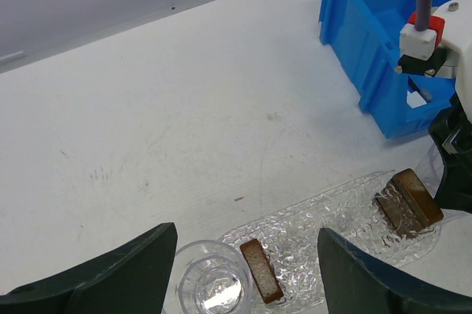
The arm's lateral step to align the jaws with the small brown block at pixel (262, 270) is 10 mm to the right.
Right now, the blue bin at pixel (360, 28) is 339 mm from the gripper tips.
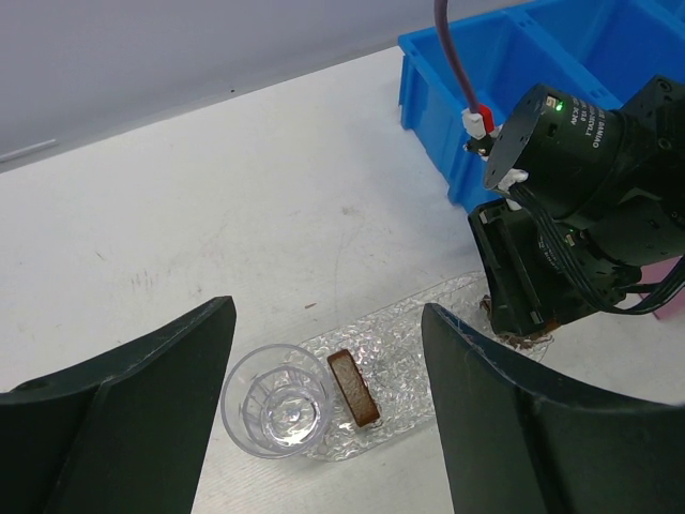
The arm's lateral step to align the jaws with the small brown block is 20 mm to the right.
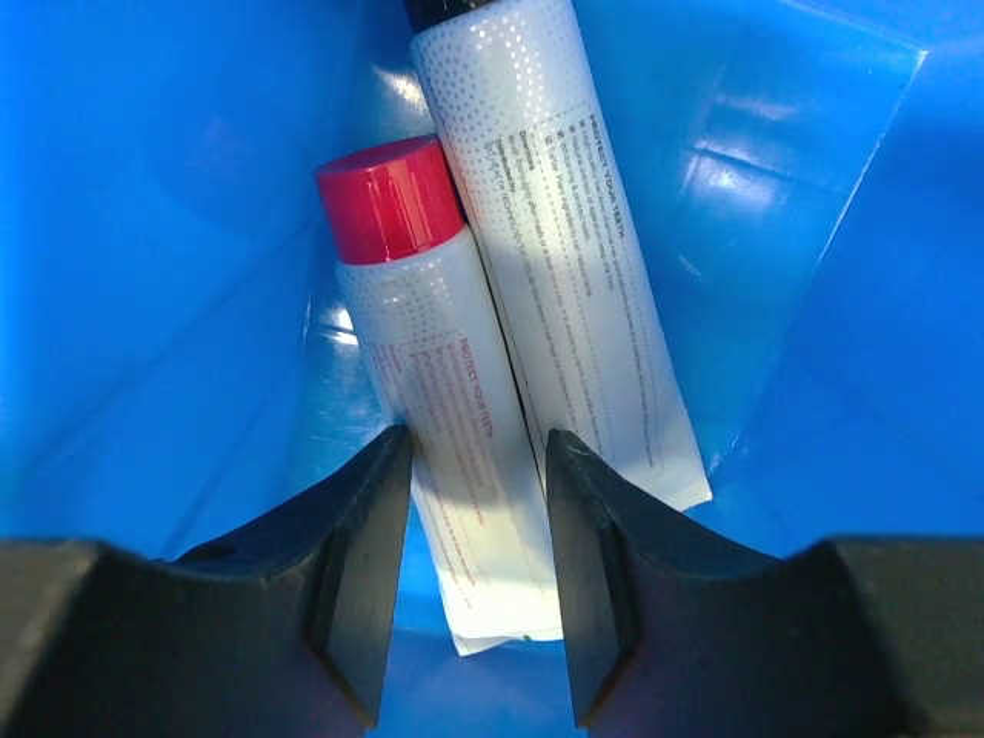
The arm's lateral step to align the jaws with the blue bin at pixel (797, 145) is 76 mm to the right.
